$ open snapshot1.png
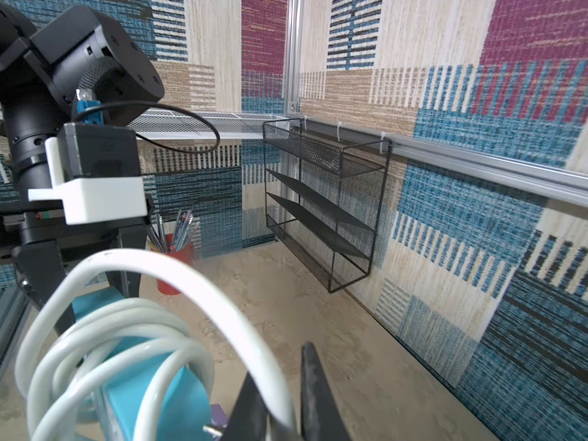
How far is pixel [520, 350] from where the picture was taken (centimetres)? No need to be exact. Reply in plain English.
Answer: That's 40 centimeters.
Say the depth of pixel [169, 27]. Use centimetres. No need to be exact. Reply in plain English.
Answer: It's roughly 58 centimeters from the lens.
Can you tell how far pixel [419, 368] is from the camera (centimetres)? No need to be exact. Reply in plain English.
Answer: Estimated at 52 centimeters.
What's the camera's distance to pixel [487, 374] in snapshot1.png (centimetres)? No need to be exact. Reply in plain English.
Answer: That's 45 centimeters.
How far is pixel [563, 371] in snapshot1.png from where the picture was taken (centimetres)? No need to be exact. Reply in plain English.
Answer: It's about 37 centimeters away.
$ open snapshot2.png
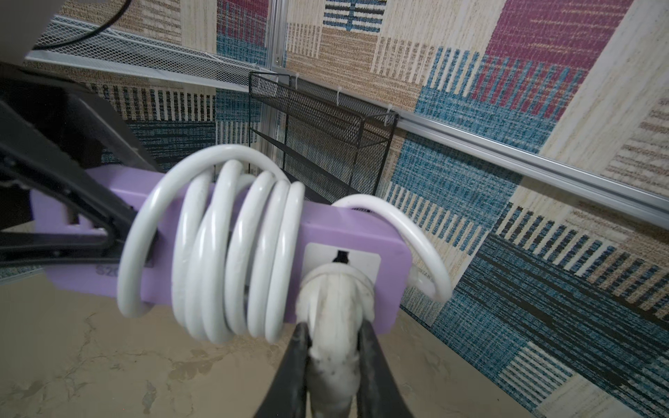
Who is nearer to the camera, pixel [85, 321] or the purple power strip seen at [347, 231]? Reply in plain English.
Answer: Closer: the purple power strip seen at [347, 231]
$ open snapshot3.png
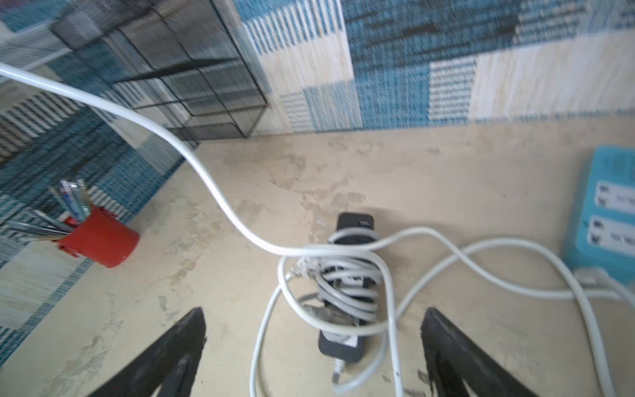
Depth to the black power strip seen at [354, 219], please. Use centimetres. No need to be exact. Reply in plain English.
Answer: It's about 30 centimeters away.
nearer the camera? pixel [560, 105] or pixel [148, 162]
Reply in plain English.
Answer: Pixel [560, 105], by the look of it.
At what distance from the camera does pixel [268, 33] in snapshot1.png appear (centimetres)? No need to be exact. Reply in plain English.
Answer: About 70 centimeters.
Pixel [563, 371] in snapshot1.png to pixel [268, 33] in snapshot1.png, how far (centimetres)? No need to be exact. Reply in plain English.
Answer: Just about 87 centimeters.
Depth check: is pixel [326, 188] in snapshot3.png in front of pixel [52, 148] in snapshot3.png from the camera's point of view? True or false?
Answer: True
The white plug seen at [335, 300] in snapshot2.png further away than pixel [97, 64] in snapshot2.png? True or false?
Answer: False
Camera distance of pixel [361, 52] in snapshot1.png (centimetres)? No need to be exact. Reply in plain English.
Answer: 55 centimeters.
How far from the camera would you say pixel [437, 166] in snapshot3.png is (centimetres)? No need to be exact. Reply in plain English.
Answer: Maybe 39 centimeters.
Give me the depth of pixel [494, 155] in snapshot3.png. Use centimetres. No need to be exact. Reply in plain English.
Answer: Its depth is about 36 centimeters.
